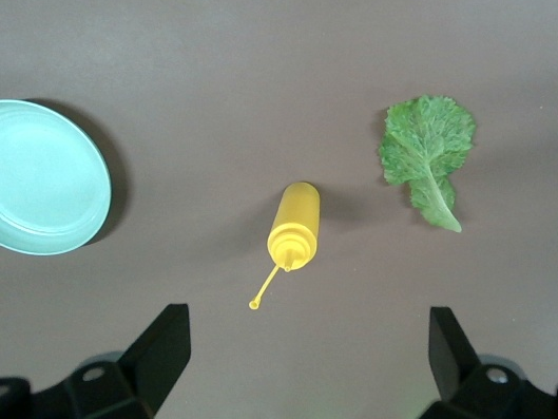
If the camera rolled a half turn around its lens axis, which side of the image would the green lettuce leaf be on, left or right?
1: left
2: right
1: left
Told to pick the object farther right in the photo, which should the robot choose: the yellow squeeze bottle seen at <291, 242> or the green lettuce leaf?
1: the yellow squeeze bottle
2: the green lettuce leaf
2: the green lettuce leaf
